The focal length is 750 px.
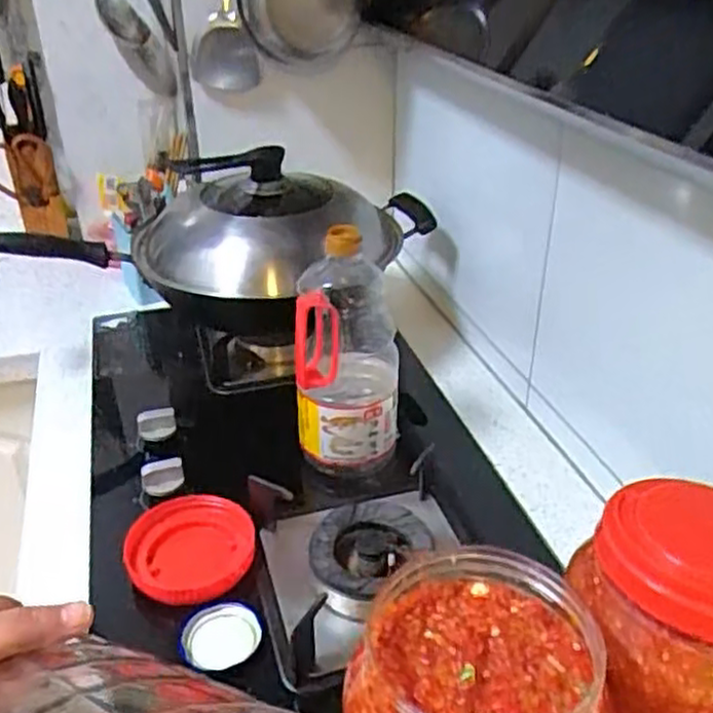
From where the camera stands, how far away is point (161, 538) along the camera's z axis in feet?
2.271

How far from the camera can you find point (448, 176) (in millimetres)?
1059

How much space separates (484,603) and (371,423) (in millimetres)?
354

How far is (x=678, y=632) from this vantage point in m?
0.374

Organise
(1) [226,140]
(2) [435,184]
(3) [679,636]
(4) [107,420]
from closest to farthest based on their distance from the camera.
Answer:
(3) [679,636], (4) [107,420], (2) [435,184], (1) [226,140]

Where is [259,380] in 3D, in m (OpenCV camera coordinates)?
(-0.122, 0.030, 0.938)

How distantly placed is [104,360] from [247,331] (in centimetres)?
24.2

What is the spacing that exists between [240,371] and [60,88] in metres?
0.805

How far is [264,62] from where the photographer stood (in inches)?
46.54

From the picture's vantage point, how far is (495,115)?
0.813 metres

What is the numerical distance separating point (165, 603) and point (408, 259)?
65.1cm

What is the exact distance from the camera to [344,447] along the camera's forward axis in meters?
0.754

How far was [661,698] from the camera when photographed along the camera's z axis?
38.0cm

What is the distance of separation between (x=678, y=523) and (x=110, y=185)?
3.919ft

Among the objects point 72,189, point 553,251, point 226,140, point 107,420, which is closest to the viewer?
point 553,251

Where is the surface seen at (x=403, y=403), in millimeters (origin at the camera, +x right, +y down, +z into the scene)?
(67, 67, 1077)

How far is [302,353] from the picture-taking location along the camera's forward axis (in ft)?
2.480

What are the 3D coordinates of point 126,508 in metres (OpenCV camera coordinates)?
(-0.293, 0.193, 0.951)

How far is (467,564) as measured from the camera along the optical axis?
1.328ft

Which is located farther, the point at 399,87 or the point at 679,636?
the point at 399,87

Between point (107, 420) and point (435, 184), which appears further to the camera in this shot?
point (435, 184)

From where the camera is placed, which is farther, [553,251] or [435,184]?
[435,184]

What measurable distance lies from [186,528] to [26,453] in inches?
21.16
